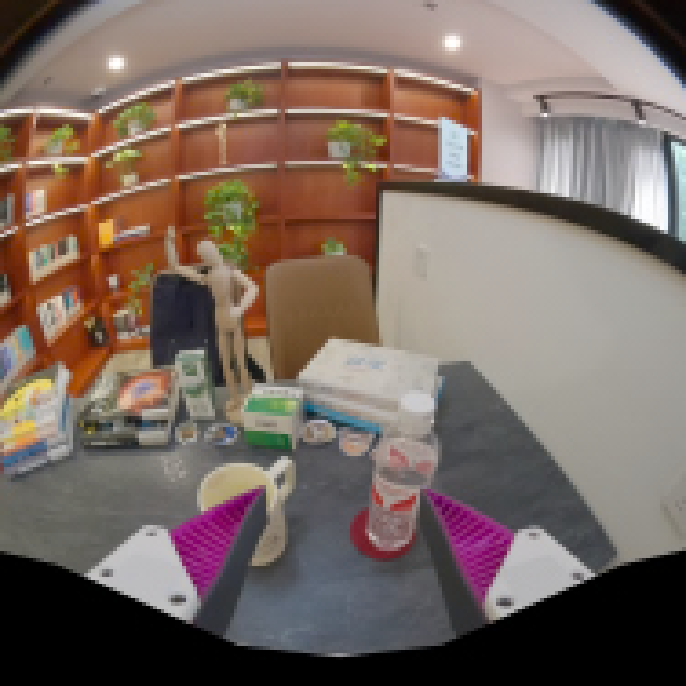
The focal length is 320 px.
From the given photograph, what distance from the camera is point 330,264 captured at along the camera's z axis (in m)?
1.136

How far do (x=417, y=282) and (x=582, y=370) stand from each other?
0.688 m

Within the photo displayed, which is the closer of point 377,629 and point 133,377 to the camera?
point 377,629

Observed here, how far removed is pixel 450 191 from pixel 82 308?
278.1 centimetres

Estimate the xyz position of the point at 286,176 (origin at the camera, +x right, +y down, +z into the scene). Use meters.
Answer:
(-0.431, -1.296, 2.213)

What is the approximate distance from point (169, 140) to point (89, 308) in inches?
59.91

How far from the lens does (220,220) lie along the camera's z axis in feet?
6.966

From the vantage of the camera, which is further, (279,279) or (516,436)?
(279,279)

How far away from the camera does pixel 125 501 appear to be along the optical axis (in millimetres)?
369

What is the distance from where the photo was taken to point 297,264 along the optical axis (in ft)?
3.637

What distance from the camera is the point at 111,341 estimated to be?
7.676 feet

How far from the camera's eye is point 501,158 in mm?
2126

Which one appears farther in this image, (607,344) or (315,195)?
(315,195)

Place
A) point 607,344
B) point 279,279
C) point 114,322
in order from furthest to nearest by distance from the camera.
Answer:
point 114,322
point 279,279
point 607,344

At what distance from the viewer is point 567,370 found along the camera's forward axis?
1.416 feet

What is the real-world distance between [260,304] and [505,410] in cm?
239.8

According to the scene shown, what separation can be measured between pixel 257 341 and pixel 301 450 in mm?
2188

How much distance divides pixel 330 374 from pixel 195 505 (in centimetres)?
31.7

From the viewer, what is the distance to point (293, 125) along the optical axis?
79.70 inches

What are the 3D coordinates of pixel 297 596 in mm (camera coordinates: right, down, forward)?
(-53, 291, 278)

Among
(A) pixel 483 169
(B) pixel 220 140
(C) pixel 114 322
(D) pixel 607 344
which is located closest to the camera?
(D) pixel 607 344

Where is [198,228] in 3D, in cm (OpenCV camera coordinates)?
(-108.7, -89.4, 214.5)

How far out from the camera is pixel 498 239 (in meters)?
0.593
